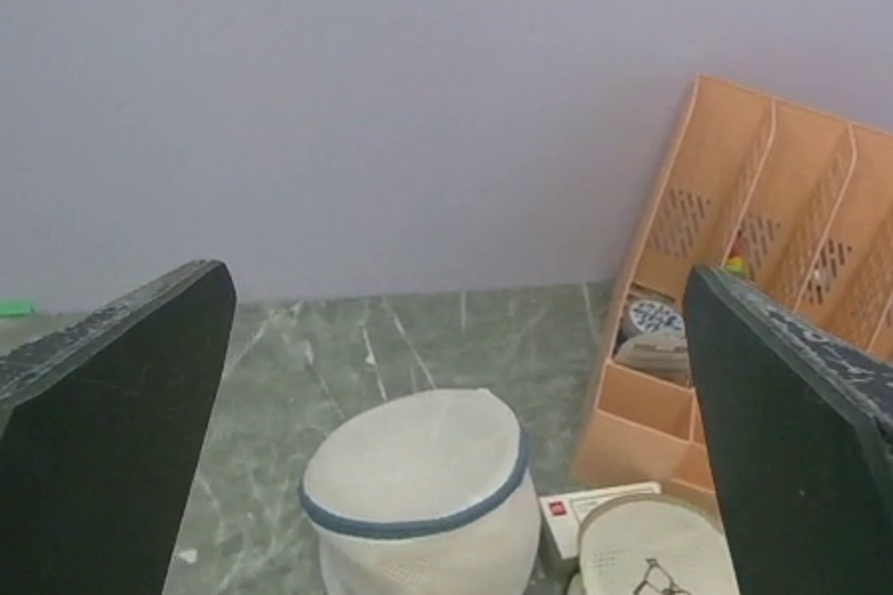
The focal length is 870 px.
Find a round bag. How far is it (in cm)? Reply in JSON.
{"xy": [414, 488], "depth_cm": 59.3}
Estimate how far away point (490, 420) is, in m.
0.642
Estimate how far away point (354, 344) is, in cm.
84.4
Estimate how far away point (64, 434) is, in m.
0.092
